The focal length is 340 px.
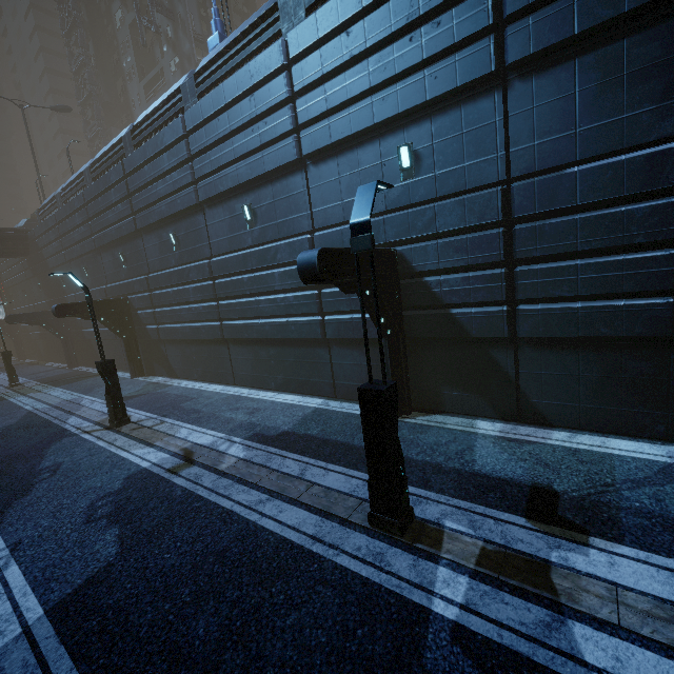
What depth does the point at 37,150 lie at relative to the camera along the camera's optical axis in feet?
205

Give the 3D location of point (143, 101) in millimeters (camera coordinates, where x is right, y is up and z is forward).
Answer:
(-22794, 27763, 39750)

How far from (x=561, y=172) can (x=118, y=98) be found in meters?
55.3

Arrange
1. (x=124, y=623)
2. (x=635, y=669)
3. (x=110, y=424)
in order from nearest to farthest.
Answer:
(x=635, y=669) < (x=124, y=623) < (x=110, y=424)

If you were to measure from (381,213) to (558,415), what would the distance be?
720 centimetres

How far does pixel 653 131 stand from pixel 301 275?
723cm

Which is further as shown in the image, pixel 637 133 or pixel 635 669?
pixel 637 133

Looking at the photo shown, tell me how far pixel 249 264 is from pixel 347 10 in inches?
326

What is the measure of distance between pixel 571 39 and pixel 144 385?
20971mm

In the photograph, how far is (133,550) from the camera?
597 centimetres

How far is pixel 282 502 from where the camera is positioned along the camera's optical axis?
6812 mm

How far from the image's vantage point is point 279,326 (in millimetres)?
13109

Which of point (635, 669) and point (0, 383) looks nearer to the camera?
point (635, 669)

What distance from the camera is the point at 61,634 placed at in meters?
4.55

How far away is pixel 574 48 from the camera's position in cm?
676

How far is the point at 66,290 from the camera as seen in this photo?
27.2m

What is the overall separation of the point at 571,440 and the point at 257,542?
7064 mm

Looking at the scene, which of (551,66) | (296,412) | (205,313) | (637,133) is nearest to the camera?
(637,133)

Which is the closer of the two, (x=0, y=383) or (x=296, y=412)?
(x=296, y=412)

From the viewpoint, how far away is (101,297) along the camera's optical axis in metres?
22.8

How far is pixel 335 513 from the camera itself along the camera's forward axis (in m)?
6.22

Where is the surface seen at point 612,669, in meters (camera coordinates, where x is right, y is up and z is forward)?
(2.79, -3.37, 3.42)

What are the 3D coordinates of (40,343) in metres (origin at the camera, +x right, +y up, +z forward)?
(-30.95, -0.71, 35.19)
